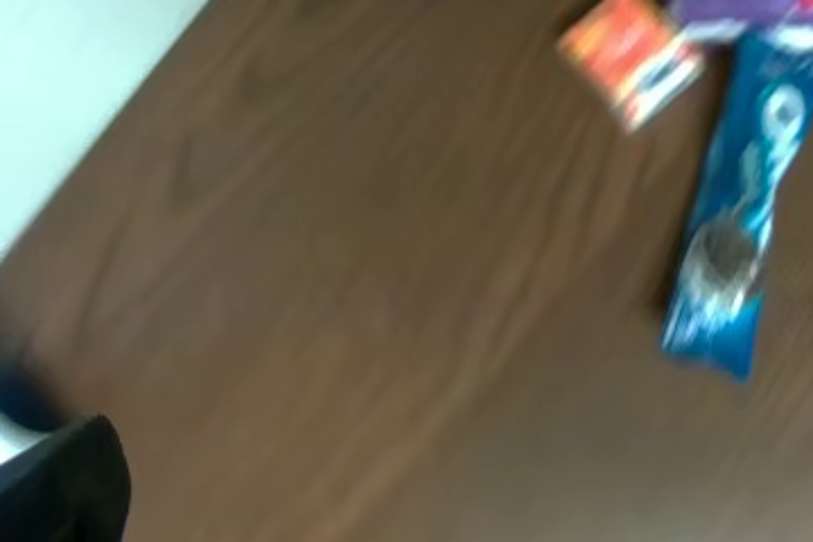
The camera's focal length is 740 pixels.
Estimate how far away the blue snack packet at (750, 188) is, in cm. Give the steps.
True size ~ 18.6 cm
Edges: (697, 361), (792, 52)
Size in the image = sqrt((792 - 697)**2 + (361 - 52)**2) = 323 px
Distance = focal length * true size / size in the image = 740 * 18.6 / 323 = 42.6 cm
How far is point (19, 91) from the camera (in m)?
0.496
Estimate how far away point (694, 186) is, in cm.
45.2
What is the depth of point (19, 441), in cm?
47.8
